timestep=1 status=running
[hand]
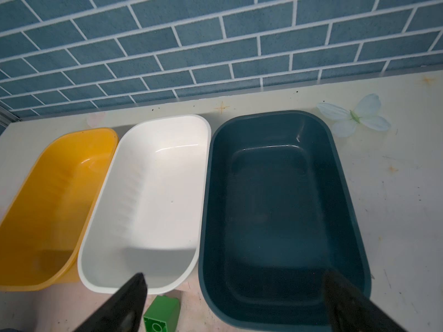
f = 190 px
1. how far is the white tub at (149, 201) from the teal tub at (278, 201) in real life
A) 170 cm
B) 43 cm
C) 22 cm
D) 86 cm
C) 22 cm
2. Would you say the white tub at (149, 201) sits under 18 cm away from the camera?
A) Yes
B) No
B) No
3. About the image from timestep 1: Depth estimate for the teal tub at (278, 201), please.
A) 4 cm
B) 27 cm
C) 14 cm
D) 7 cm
B) 27 cm
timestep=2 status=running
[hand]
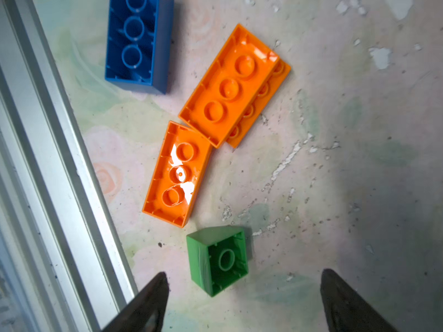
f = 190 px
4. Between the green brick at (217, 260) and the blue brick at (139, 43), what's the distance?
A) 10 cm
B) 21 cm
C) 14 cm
C) 14 cm
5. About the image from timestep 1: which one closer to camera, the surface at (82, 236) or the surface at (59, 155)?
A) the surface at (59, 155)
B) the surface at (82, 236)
B) the surface at (82, 236)
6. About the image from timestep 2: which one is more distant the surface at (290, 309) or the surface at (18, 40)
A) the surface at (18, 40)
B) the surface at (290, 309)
A) the surface at (18, 40)
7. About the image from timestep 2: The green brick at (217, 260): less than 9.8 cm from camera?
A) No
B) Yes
A) No
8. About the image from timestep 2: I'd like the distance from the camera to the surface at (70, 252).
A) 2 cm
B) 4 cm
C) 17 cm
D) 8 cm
C) 17 cm
